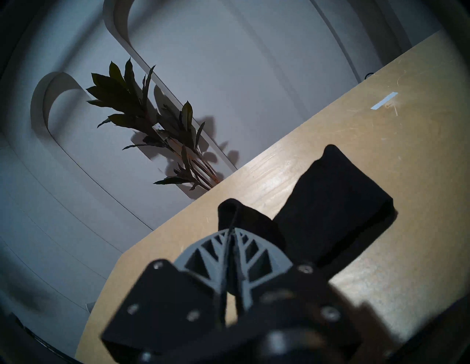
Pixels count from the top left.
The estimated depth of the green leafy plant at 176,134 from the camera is 1362 mm.
